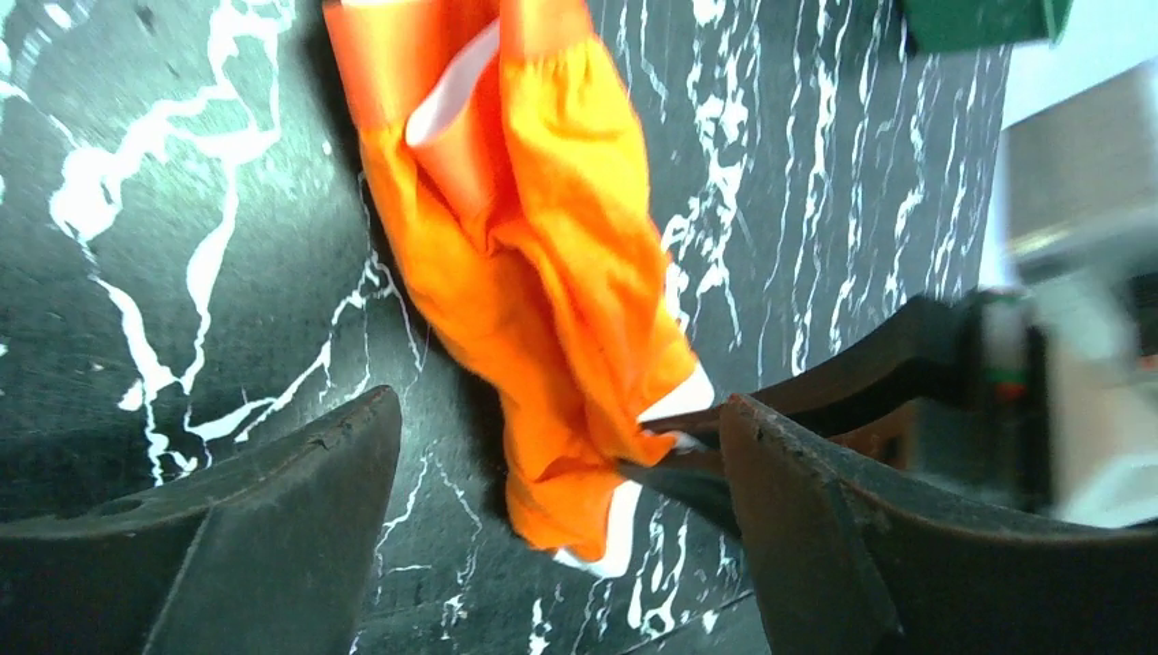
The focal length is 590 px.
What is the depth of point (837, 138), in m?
0.380
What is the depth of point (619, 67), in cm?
24.4
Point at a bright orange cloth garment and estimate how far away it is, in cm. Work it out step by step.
Location: (508, 167)
Opposite edges: (411, 295), (656, 232)
Size in pixels = √((656 - 411)² + (295 - 232)²) = 253 px
Physical size ≈ 8.0 cm
Distance from the camera = focal length · physical size / size in pixels = 590 · 8.0 / 253 = 18.7 cm
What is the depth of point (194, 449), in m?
0.156
